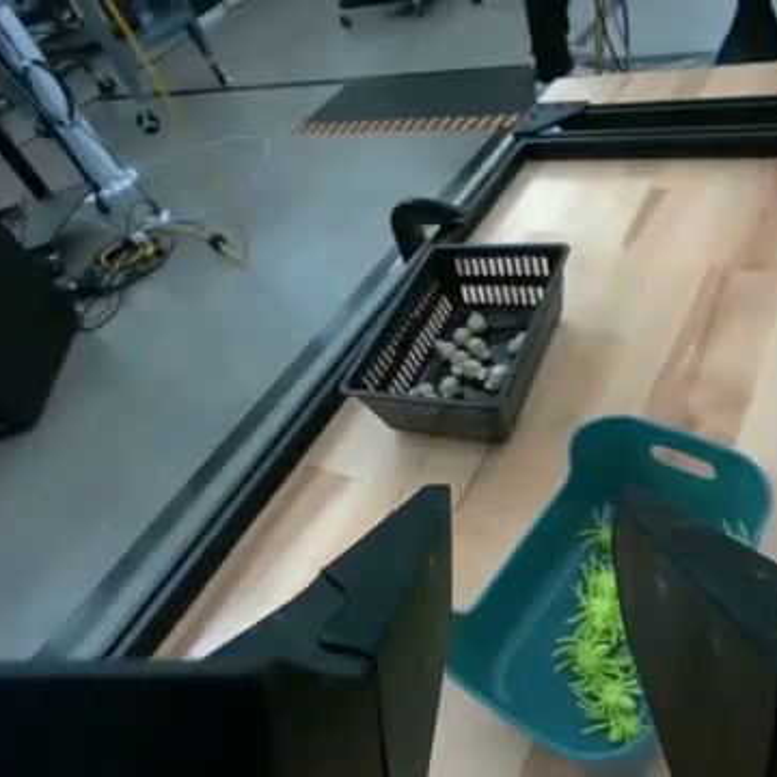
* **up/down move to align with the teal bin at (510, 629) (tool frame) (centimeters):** 17 down
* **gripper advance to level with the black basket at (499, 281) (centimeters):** 42
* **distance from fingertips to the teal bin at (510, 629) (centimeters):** 25
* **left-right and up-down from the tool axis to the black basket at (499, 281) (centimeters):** 1 right, 4 down
